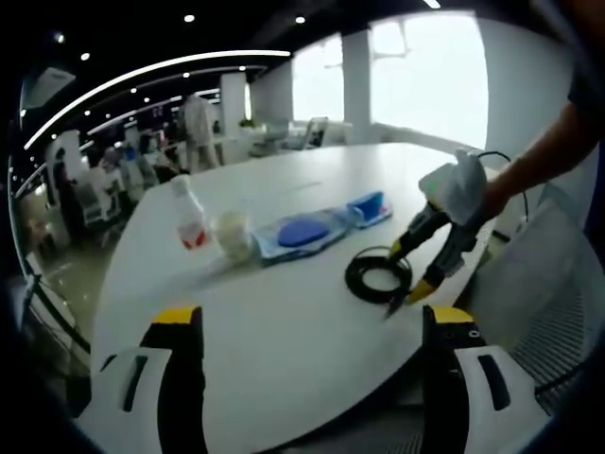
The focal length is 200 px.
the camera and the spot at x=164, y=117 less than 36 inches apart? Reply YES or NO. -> NO.
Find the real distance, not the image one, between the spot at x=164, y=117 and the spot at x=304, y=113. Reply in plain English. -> Roughly 115.2 inches.
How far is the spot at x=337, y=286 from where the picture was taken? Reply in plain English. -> Estimated at 11.9 inches.
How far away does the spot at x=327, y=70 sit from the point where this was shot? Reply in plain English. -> 116.5 inches or so.
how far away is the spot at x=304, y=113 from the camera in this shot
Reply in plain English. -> The depth is 156.3 inches.
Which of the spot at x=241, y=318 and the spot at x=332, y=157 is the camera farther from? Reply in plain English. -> The spot at x=332, y=157 is more distant.
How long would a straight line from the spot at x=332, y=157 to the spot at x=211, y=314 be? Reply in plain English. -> My estimate is 40.0 inches.
